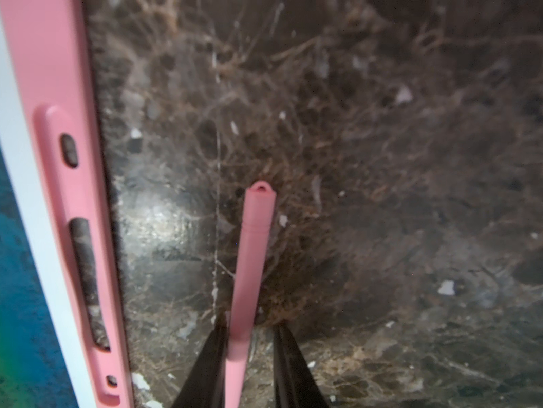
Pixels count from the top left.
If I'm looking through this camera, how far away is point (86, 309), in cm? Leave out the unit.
8.1
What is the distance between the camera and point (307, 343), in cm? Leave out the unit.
9.7
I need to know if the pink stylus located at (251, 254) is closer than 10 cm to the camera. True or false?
true
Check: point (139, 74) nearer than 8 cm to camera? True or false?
true
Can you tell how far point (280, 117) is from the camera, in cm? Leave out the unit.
6.3
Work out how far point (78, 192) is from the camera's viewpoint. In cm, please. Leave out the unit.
6.3
